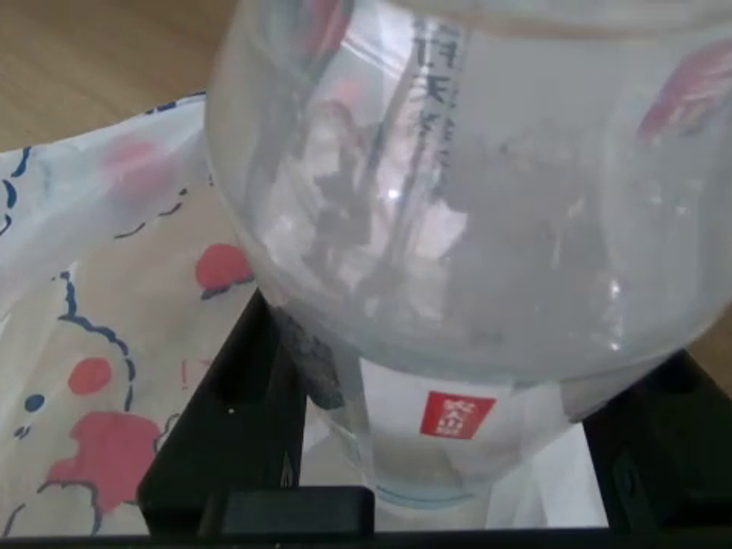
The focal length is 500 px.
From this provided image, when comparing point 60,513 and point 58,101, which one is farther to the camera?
point 58,101

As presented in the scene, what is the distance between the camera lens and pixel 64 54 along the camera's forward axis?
331 millimetres

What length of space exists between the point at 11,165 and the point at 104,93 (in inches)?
6.86

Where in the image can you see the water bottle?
[511,227]

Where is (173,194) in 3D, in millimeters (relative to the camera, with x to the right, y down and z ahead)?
(-81, -34, 213)

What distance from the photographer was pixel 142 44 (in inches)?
13.37

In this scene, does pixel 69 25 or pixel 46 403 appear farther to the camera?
pixel 69 25

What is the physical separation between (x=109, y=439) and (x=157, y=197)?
10.1 centimetres

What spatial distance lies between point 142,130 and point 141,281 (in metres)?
0.078

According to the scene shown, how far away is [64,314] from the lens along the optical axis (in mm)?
217

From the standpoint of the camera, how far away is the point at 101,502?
0.645 ft

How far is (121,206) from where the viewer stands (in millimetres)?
192

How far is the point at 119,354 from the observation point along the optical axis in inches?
8.73

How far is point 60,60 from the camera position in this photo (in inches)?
12.93

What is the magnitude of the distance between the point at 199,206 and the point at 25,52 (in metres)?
0.199

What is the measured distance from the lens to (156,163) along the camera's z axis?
7.64 inches

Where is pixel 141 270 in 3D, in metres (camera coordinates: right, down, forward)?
(-0.106, -0.002, 0.239)

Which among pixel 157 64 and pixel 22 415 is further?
pixel 157 64

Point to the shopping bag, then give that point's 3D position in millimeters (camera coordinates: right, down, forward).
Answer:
[54,382], at (-130, 45, 213)
